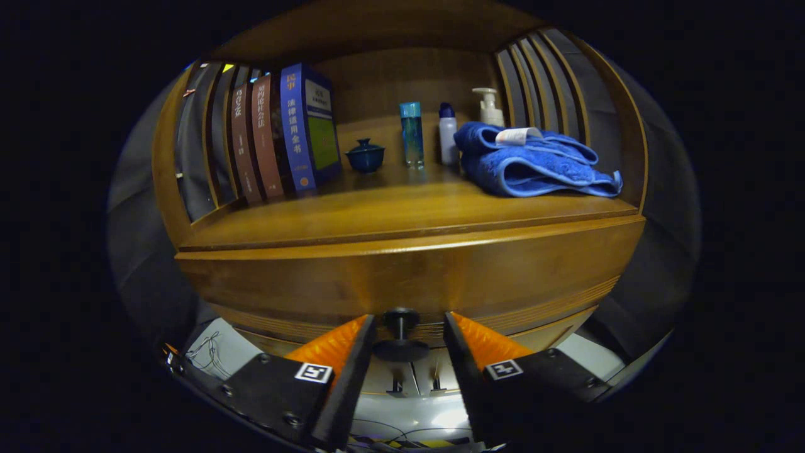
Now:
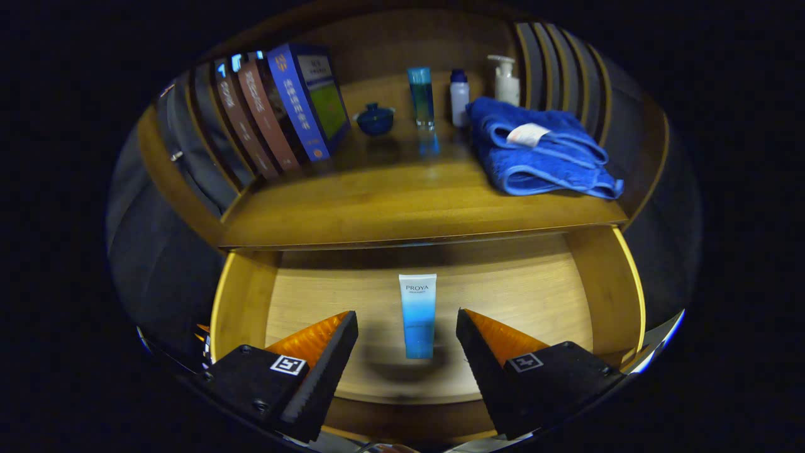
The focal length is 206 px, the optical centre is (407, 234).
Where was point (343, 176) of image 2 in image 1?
[324, 195]
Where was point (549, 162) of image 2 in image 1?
[543, 156]
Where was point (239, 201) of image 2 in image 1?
[215, 212]
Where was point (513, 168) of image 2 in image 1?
[507, 160]
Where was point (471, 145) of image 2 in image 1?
[461, 174]
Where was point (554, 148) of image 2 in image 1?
[544, 146]
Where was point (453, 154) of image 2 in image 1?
[443, 179]
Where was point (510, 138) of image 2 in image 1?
[499, 139]
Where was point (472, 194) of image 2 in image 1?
[467, 199]
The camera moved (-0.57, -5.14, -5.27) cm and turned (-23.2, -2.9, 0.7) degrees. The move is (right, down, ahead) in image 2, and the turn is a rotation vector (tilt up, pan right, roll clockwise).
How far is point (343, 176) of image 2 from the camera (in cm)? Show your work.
Same point in image 1: (324, 195)
Lens distortion: too large to triangulate
Estimated depth ≈ 24.2 cm
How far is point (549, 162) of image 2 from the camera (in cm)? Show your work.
Same point in image 1: (543, 156)
Lens distortion: too large to triangulate
Estimated depth ≈ 14.7 cm
